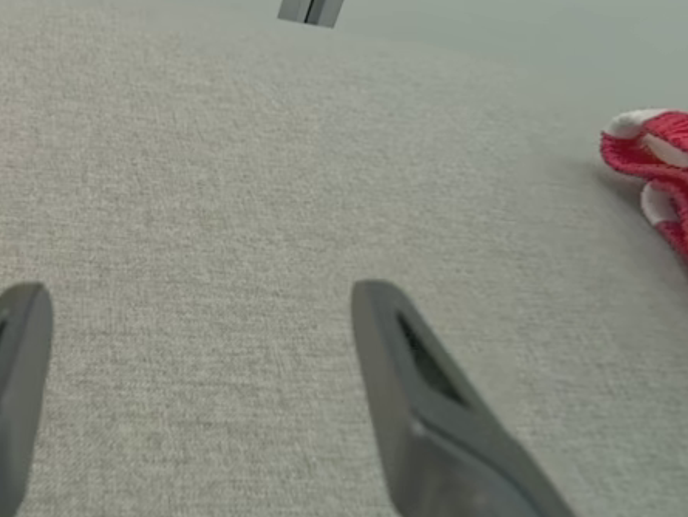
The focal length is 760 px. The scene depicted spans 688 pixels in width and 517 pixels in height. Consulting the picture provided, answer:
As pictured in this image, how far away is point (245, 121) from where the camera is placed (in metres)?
0.311

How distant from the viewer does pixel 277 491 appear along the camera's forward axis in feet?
0.598

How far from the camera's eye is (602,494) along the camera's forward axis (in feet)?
0.719

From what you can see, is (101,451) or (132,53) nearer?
(101,451)

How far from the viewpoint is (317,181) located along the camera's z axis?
28.9 cm

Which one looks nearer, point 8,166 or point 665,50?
point 8,166

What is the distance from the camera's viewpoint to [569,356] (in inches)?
10.15

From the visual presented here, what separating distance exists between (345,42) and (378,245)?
212 millimetres

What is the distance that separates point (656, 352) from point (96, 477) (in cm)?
19.5

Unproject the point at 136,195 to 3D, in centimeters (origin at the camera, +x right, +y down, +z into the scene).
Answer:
(-6.9, -2.1, 24.6)

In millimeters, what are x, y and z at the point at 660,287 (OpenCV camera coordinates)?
(118, 11, 310)

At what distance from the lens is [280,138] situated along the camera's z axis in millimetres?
306

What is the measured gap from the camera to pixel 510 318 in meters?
0.263

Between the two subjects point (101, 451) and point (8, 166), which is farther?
point (8, 166)

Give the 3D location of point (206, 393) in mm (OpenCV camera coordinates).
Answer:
(-36, 35, 194)

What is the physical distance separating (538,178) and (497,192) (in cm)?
3.3

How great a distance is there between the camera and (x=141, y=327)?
203mm

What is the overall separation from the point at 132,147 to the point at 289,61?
0.459 ft

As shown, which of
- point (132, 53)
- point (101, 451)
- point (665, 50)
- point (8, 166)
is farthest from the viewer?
point (665, 50)

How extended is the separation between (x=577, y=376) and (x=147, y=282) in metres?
0.136

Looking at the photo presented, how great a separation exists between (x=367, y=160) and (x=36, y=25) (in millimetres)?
165

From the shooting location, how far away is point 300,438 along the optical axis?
19.6 centimetres

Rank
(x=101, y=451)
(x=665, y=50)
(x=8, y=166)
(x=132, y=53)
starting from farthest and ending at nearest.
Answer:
(x=665, y=50) > (x=132, y=53) > (x=8, y=166) > (x=101, y=451)
